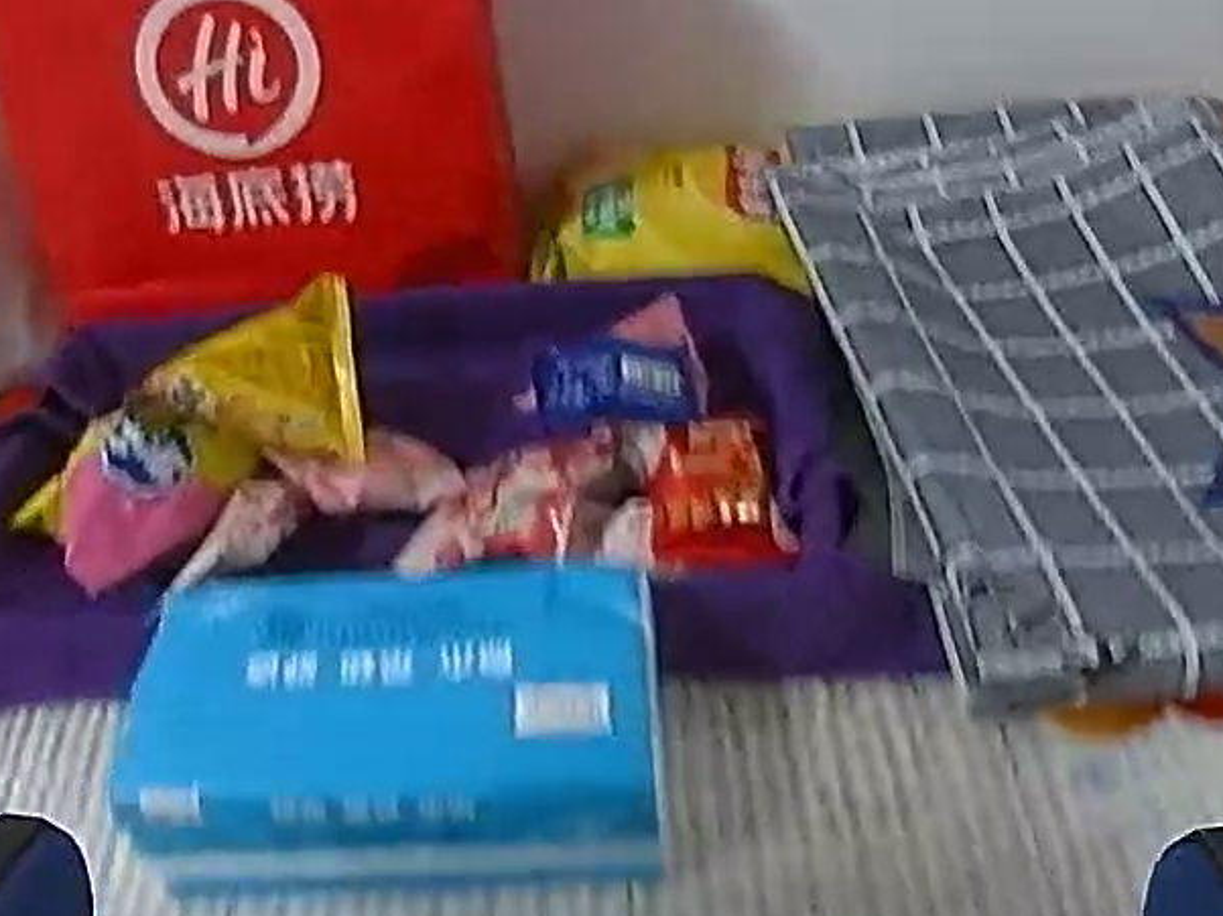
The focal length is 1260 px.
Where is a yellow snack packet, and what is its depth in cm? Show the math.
Position in the image: (273, 378)
Opposite edges: (136, 392), (354, 366)
Size in the image = √((354 - 136)² + (392 - 366)²) = 220 px
Actual size ≈ 8.3 cm
Distance = focal length · actual size / size in the image = 1260 · 8.3 / 220 = 47.5 cm
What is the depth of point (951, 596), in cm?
38.9
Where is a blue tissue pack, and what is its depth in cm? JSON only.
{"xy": [466, 726], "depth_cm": 32.9}
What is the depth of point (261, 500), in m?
0.45
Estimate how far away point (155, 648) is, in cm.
36.0
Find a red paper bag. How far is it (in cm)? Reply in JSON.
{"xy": [228, 3], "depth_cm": 47.8}
